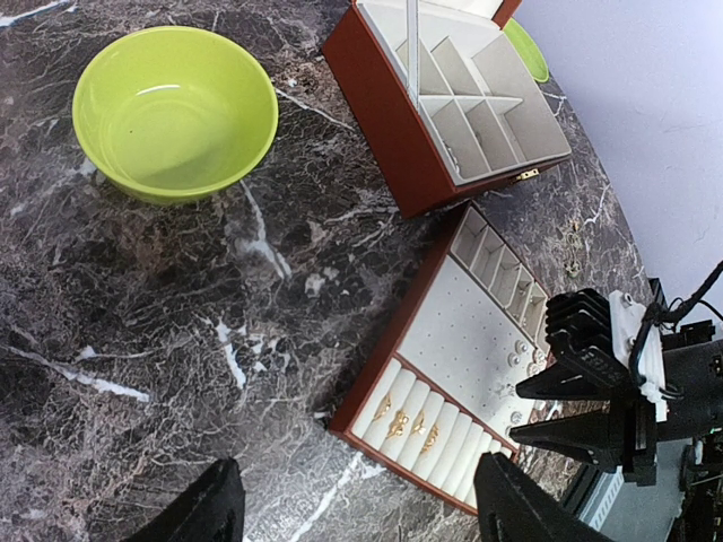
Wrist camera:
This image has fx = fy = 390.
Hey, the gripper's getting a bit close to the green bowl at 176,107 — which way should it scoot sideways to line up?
left

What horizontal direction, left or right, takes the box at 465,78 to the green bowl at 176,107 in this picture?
left

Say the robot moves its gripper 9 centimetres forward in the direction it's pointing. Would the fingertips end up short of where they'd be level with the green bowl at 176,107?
Yes.

